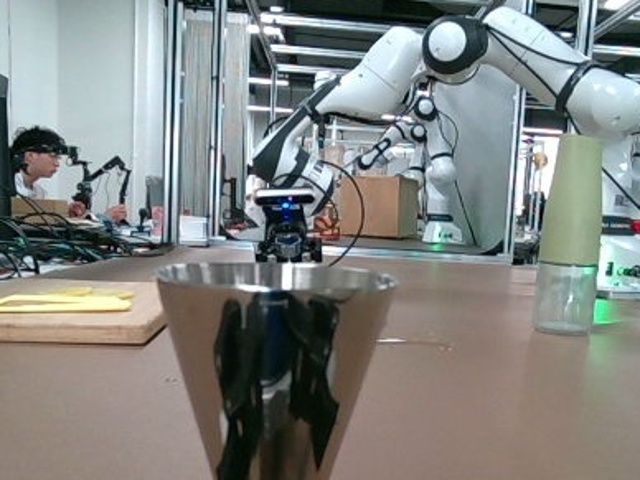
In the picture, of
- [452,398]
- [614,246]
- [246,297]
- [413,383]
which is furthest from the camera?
[614,246]

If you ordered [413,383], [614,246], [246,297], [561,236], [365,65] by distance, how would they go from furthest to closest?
[365,65] > [614,246] > [561,236] > [413,383] > [246,297]

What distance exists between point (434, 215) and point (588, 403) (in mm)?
2695

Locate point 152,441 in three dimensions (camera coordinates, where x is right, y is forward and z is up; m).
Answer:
(-0.090, 0.342, -0.109)

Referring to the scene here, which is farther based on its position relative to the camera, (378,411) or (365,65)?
(365,65)

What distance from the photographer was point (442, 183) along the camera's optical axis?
3085mm

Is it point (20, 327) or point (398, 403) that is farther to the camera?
point (20, 327)

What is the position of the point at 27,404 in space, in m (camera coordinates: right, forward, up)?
(-0.180, 0.397, -0.102)

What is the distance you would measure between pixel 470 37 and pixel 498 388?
0.903 metres

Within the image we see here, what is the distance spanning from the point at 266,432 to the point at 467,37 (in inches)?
47.98

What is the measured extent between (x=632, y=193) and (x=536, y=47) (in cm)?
37.6

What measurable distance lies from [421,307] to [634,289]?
1.612ft

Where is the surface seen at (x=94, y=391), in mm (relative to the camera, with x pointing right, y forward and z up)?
(-151, 431, -102)

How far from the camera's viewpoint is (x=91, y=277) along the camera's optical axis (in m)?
1.060

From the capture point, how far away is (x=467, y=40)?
4.014 feet

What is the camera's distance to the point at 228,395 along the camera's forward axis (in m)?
0.114

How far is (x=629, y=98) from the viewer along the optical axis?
3.345ft

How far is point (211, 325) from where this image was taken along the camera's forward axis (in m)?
0.112

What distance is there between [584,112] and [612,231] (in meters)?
0.243

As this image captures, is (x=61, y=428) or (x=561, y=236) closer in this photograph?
(x=61, y=428)

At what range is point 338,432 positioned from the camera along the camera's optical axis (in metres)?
0.124

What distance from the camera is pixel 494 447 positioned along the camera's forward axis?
0.351m

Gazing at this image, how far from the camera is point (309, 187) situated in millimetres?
1386
